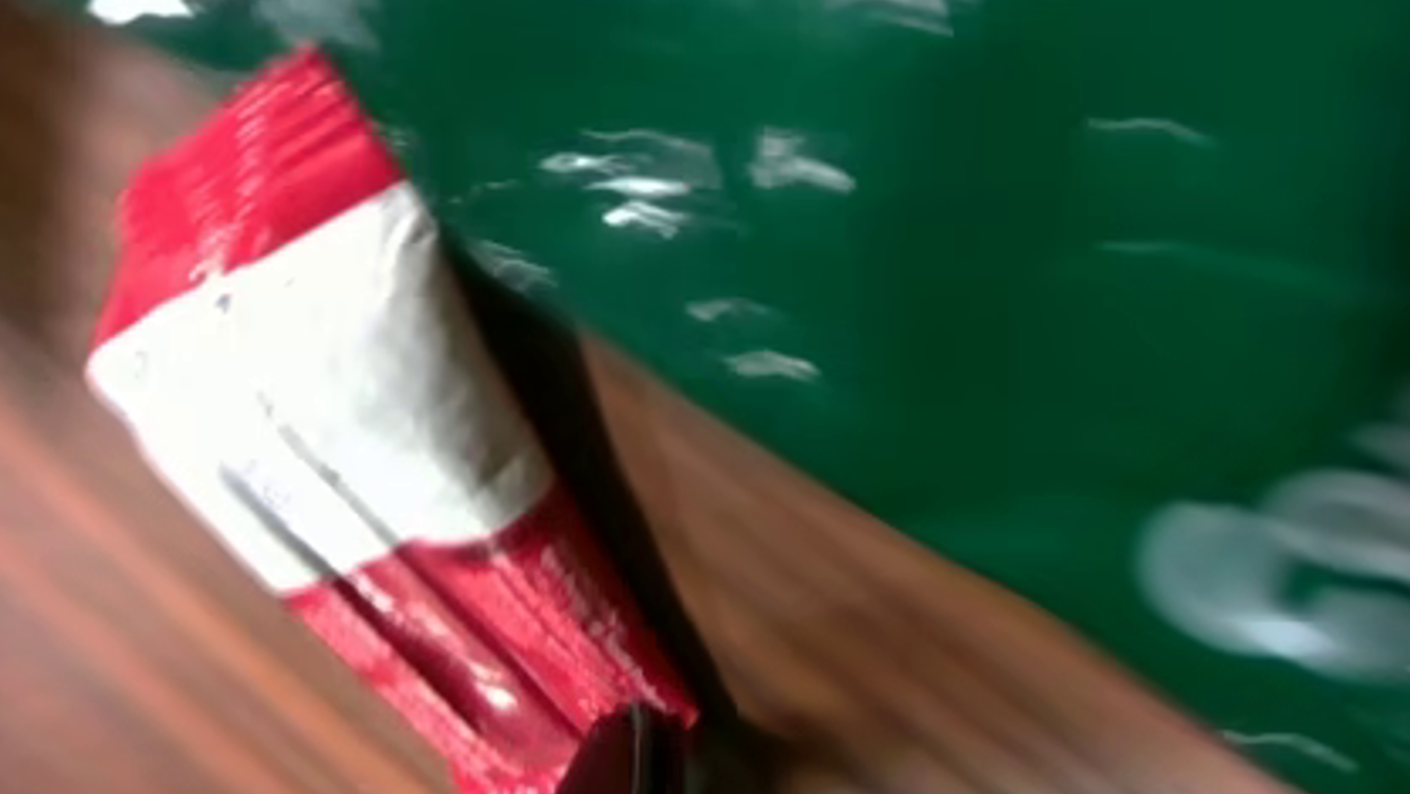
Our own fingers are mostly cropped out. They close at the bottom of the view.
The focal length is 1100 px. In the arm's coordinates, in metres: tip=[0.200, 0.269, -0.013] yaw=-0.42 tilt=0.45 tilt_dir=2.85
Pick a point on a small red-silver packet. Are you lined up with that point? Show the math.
Small red-silver packet: at (295, 376)
Where the gripper would land: (684, 743)
Gap right in the picture ≈ -0.024 m
Gap up in the picture ≈ 0.037 m
Picture right, in the arm's axes = (cos(yaw), sin(yaw)) = (cos(-0.42), sin(-0.42)) = (0.913, -0.408)
Picture up, in the arm's axes = (-sin(yaw), cos(yaw)) = (0.408, 0.913)
Move = gap right × picture right + gap up × picture up = -0.024 × (0.913, -0.408) + 0.037 × (0.408, 0.913) = (-0.007, 0.044) m
Goal = tip + move = (0.200, 0.269) + (-0.007, 0.044) = (0.193, 0.313) m
Length of the move = √((-0.007)² + 0.044²) = 0.045 m
Lined up (within 0.02 m)? 0.045 ≥ 0.02, so no
